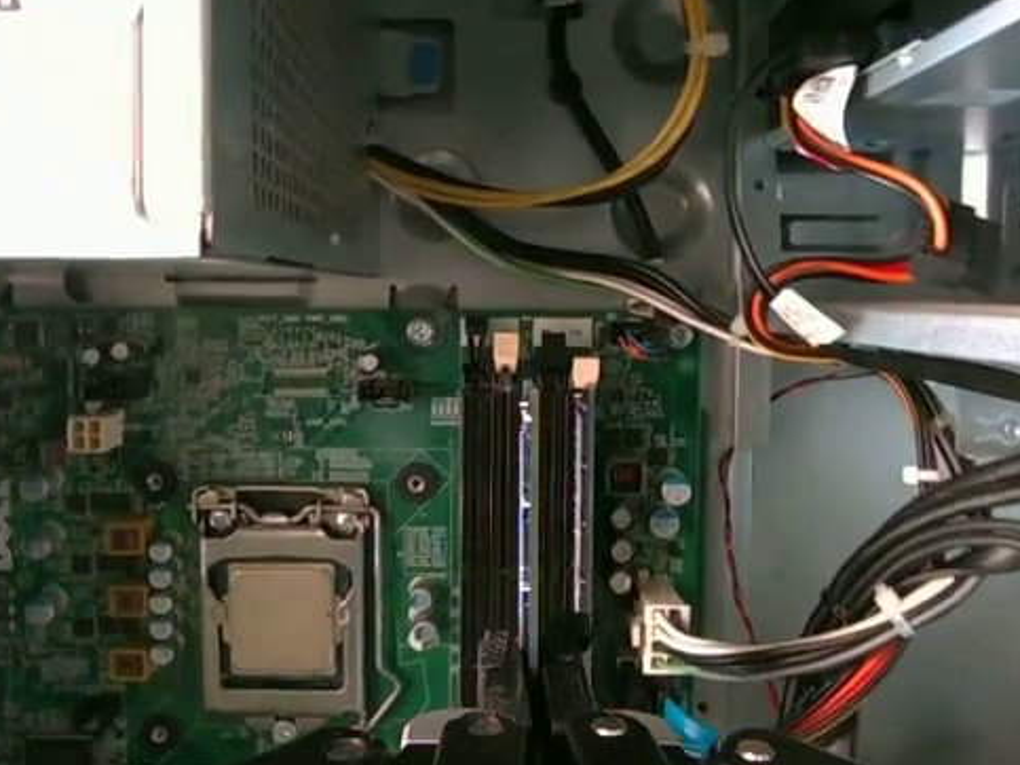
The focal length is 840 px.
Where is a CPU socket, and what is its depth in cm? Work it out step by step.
Pixel: (281, 550)
Edges: (285, 487), (285, 715)
Apparent size = 715 - 487 = 228 px
True size ~ 6.5 cm
Depth = focal length * true size / apparent size = 840 * 6.5 / 228 = 23.9 cm
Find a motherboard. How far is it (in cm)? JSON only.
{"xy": [159, 542], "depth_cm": 23.2}
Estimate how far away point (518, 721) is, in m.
0.108
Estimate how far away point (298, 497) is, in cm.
23.7
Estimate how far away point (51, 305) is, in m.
0.238
